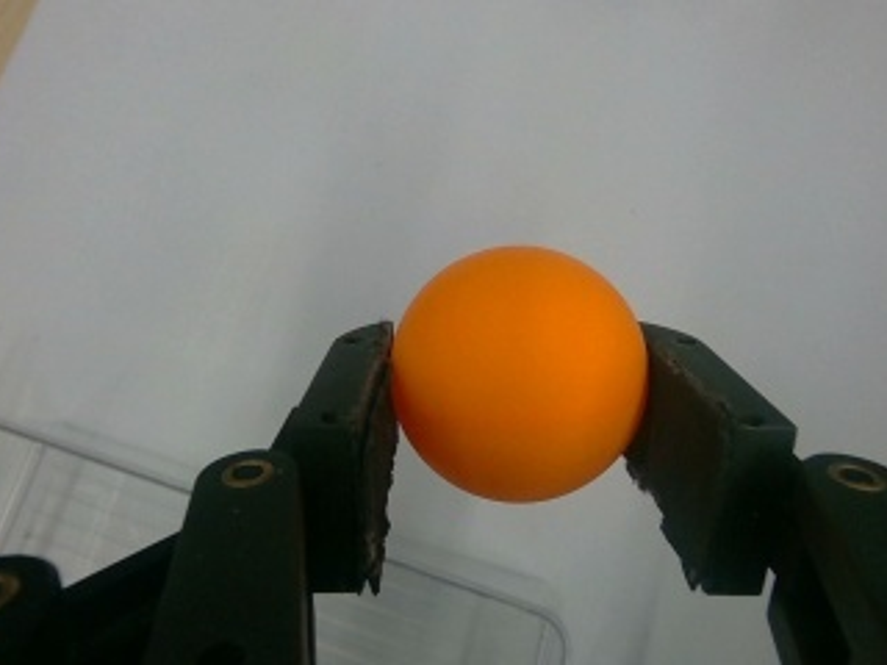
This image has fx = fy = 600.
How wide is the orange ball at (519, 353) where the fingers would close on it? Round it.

Maybe 3 centimetres.

